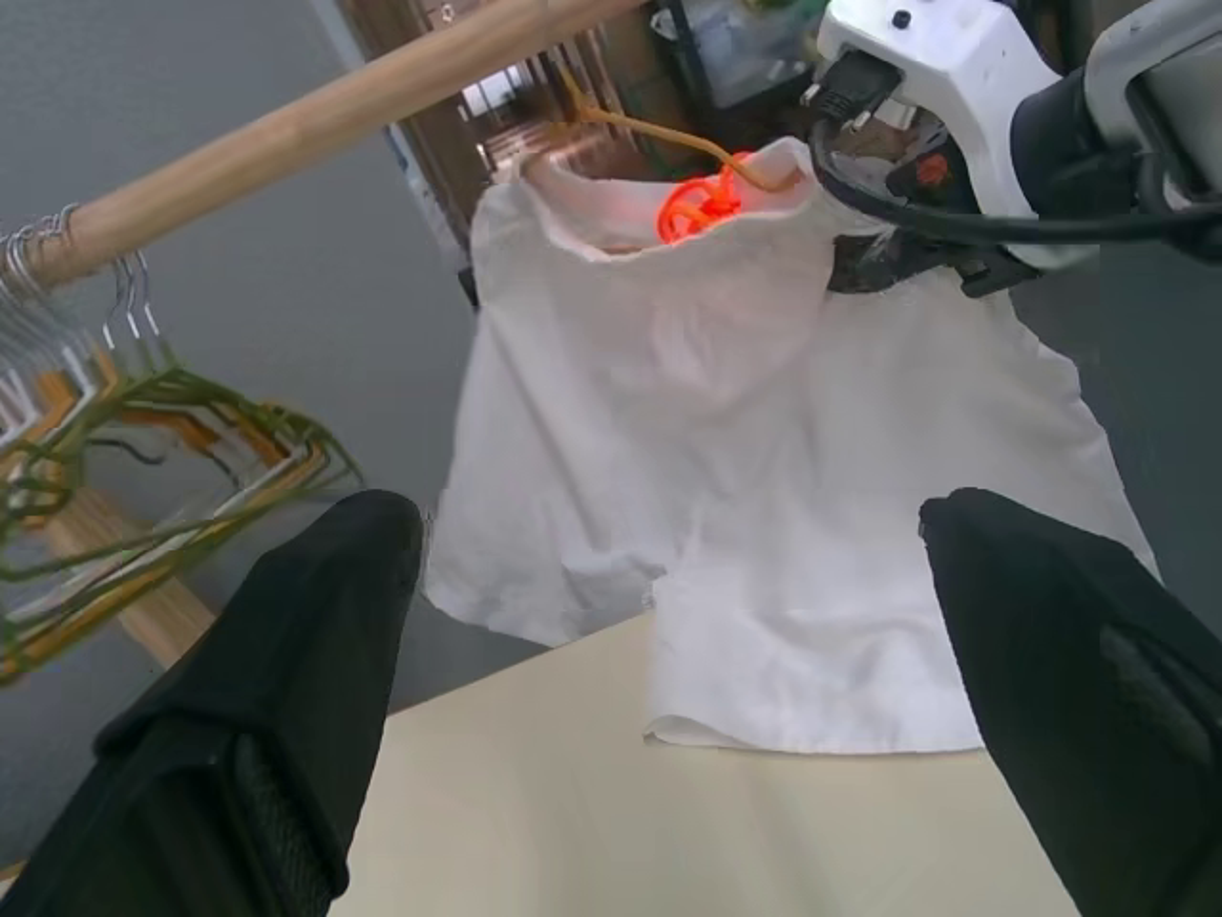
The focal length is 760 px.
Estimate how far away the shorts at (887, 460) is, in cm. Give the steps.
Actual span: about 35.2 cm
Edge pixels: (461, 403), (1125, 493)
Span in the image = sqrt((1125 - 461)^2 + (493 - 403)^2) = 670 px
Depth = focal length * actual span / span in the image = 760 * 35.2 / 670 = 39.9 cm
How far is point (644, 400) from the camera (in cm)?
44.7
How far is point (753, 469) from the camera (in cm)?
43.9
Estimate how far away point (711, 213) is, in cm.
37.6
